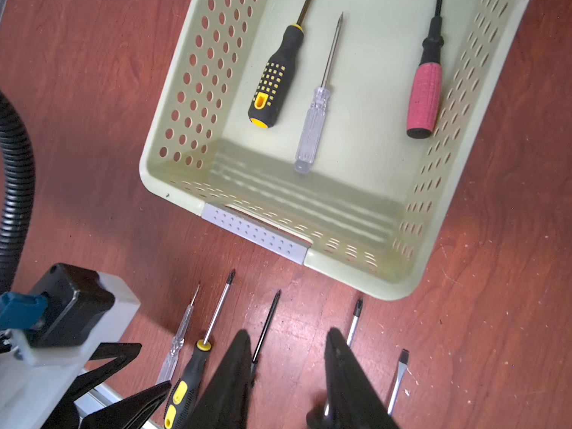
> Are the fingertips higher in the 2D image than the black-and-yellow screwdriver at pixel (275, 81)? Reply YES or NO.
NO
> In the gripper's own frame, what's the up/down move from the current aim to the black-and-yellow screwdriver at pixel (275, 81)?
up: 7.5 centimetres
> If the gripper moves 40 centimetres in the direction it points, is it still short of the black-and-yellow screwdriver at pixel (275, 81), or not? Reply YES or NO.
NO
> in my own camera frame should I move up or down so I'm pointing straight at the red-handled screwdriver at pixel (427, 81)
up
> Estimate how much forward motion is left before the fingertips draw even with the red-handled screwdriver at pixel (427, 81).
~16.4 centimetres
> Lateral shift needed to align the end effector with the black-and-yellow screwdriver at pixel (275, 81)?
left: 1.9 centimetres
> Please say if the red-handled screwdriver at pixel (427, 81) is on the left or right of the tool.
right
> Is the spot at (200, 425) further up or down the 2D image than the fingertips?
down
